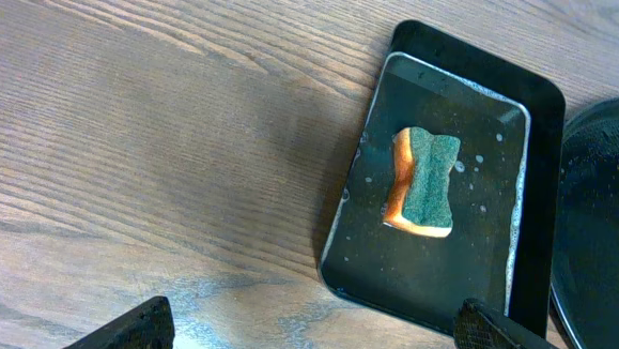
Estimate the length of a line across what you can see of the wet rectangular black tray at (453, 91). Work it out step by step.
Real span ≈ 18.2 cm
Opposite edges: (356, 153), (554, 216)
Span in the image = sqrt((554 - 356)^2 + (216 - 153)^2) = 208 px
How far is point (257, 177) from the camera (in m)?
0.297
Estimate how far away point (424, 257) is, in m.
0.303
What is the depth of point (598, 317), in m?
0.318
